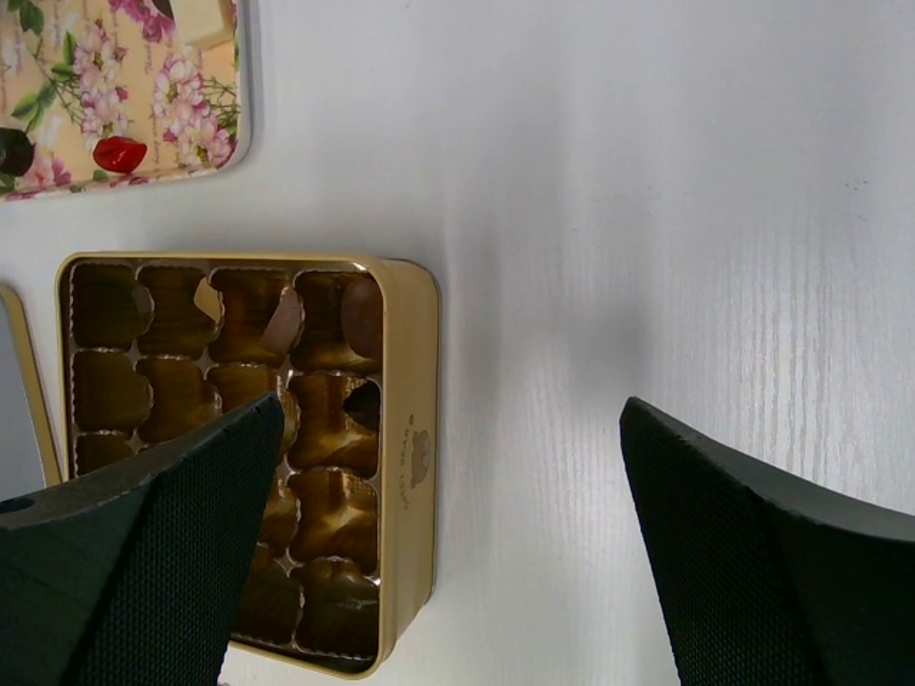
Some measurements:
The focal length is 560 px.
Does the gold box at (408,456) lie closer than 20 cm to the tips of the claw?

yes

